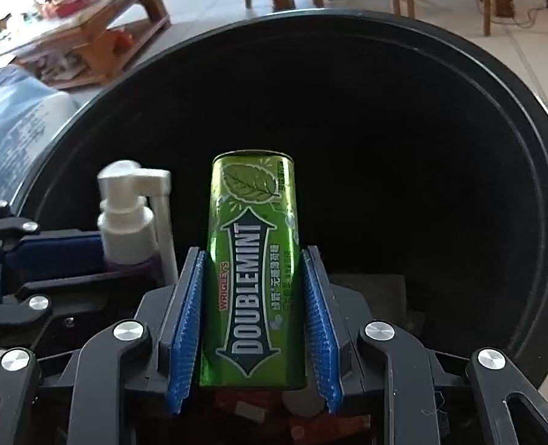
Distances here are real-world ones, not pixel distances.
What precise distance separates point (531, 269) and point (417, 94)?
5.30 inches

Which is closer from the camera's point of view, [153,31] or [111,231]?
[111,231]

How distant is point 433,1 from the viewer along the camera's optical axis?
5.622 feet

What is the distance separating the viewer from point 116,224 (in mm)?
132

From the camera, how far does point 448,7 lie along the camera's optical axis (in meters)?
1.645

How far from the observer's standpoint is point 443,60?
19.4cm

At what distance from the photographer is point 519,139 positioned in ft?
0.512

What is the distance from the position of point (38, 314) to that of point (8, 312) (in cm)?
1.2

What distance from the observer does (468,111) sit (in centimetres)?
19.3

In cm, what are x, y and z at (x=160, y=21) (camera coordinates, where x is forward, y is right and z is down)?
(216.1, -74.7, -131.9)

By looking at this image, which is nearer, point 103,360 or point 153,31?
point 103,360

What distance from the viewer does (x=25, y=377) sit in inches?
2.57

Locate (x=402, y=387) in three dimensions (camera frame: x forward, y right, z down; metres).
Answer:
(0.072, 0.028, 0.036)

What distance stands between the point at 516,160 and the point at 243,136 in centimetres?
19.2

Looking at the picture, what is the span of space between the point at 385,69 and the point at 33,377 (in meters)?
0.242

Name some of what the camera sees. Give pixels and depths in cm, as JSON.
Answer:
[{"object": "green Doublemint gum pack", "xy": [254, 282], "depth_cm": 12.6}]

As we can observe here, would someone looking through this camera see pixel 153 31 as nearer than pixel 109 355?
No

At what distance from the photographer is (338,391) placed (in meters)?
0.080
